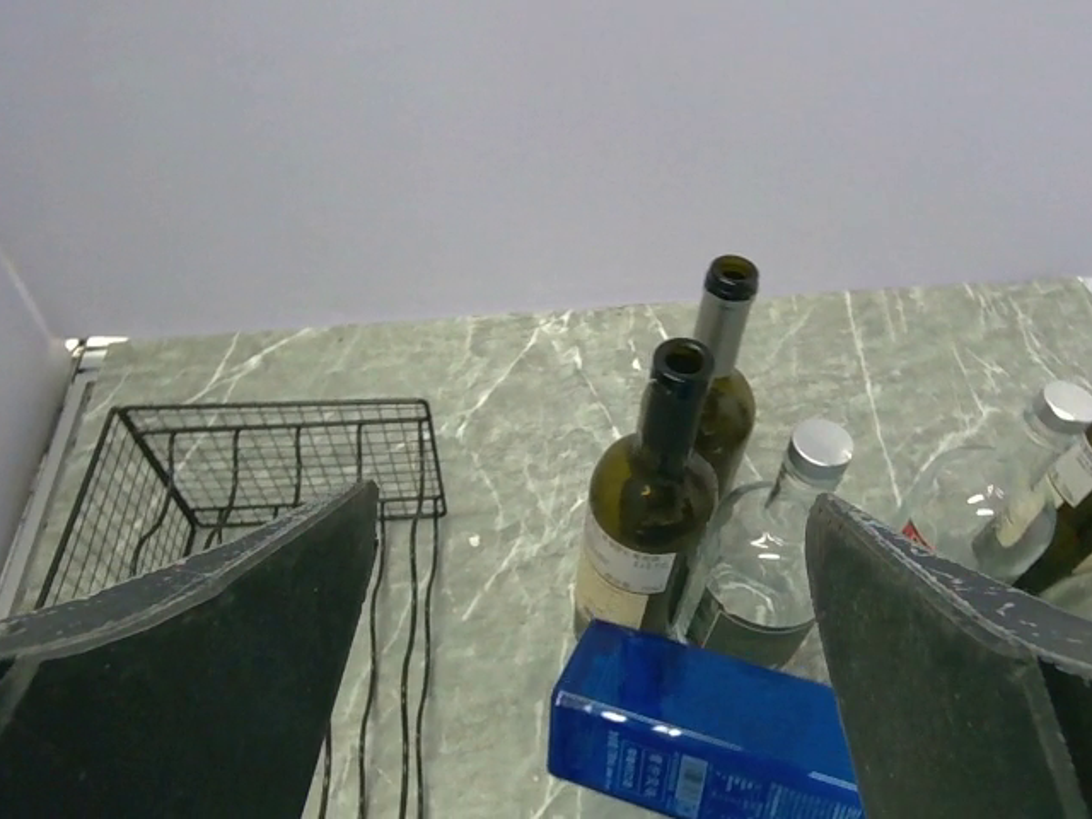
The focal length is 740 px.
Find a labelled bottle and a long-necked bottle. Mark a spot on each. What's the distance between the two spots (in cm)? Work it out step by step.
Labelled bottle: at (731, 282), depth ≈ 38.9 cm
Long-necked bottle: at (656, 487), depth ≈ 39.5 cm
Offset across the image ≈ 11.5 cm
Depth offset = 39.5 - 38.9 = 0.6 cm
Straight-line distance = √(offset across the image² + depth offset²) = √(11.5² + 0.6²) = 11.5 cm
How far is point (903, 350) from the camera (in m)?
0.81
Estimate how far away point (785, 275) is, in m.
0.83
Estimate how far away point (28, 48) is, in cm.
52.0
